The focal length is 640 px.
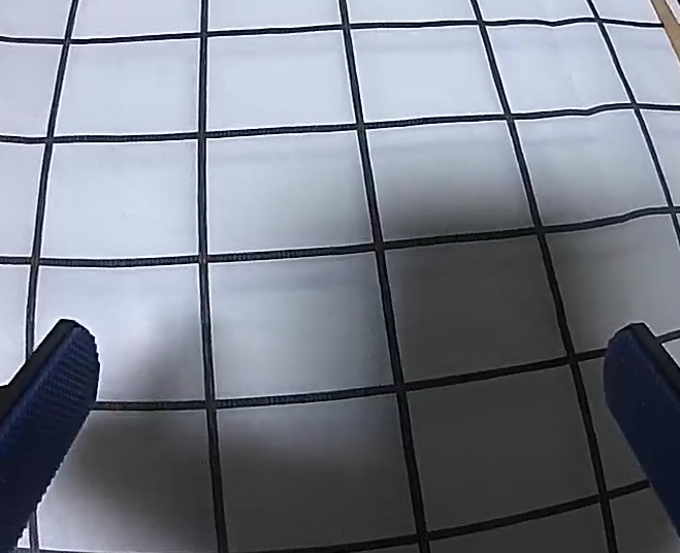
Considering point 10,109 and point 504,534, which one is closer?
point 504,534

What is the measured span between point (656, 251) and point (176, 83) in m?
0.155

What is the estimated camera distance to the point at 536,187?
7.07 inches

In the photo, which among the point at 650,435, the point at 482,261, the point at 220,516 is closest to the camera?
the point at 650,435

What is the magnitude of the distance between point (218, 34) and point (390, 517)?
0.152 m

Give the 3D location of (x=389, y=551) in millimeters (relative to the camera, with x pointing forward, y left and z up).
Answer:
(143, -11, -67)

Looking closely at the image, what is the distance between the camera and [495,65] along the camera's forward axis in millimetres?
194

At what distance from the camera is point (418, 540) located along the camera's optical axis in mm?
144

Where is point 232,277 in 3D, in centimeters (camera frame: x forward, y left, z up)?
(16.5, 2.8, -0.1)

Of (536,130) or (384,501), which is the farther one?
(536,130)

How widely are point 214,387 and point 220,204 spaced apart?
0.051 meters

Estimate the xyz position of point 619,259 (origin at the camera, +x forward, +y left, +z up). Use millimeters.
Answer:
(172, -81, 2)

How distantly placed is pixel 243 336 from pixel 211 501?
0.141 ft

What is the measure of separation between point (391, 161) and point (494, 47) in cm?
5.8

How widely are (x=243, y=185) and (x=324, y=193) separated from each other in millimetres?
23

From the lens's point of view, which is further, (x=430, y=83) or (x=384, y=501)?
(x=430, y=83)

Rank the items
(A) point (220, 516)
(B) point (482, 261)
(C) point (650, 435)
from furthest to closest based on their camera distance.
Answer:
(B) point (482, 261) → (A) point (220, 516) → (C) point (650, 435)

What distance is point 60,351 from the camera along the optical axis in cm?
9.8

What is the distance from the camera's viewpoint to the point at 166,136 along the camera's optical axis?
0.177 m

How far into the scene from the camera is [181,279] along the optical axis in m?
0.163

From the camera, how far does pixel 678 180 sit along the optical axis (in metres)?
0.182

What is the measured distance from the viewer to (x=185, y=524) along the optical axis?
0.142 metres

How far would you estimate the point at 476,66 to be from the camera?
0.194 meters
